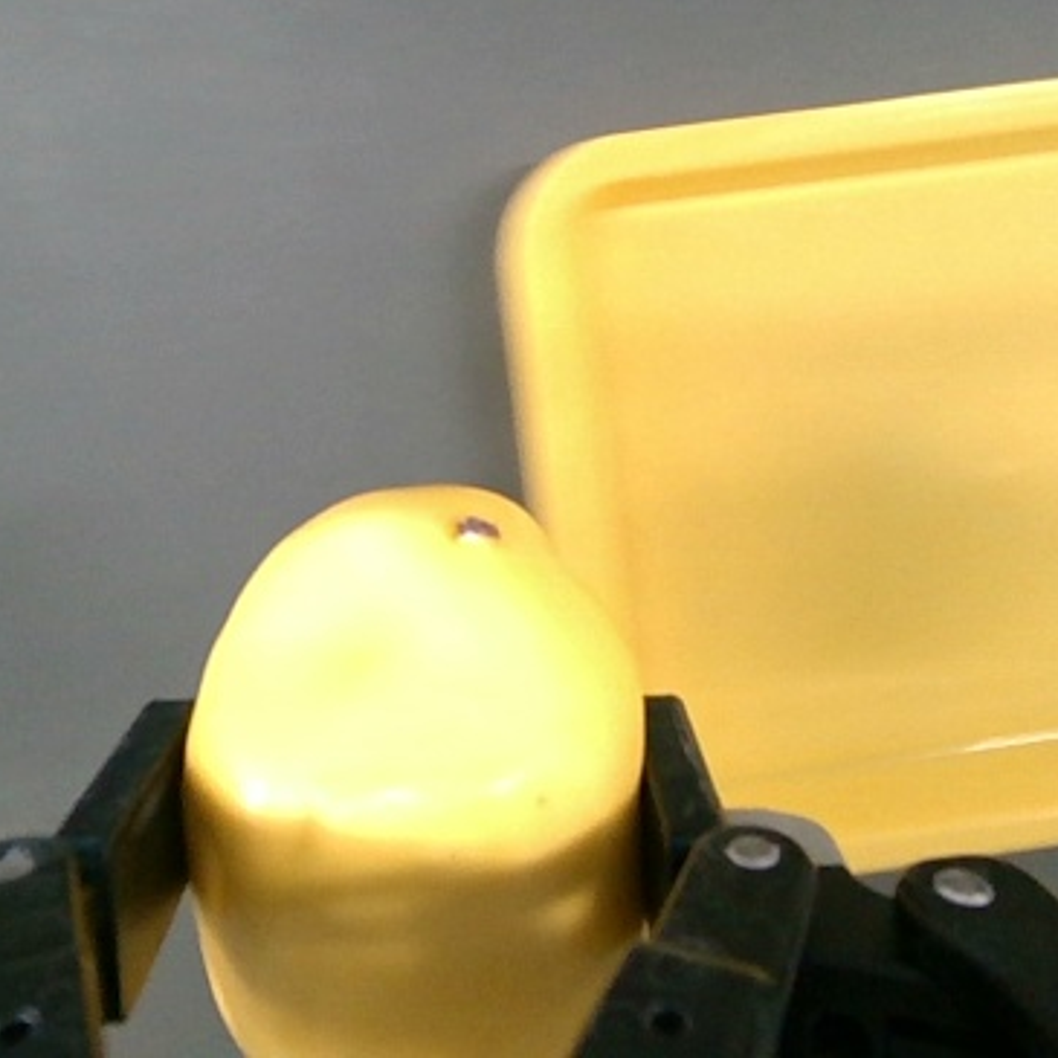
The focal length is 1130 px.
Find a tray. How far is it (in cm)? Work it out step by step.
Location: (957, 421)
Edges: (943, 94), (1037, 844)
Size in pixels = sqrt((1037 - 943)**2 + (844 - 94)**2) = 756 px
Actual size ~ 25.9 cm
Depth = focal length * actual size / size in pixels = 1130 * 25.9 / 756 = 38.7 cm
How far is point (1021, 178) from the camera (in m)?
0.372
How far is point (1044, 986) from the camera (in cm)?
9.2
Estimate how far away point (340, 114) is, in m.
0.365
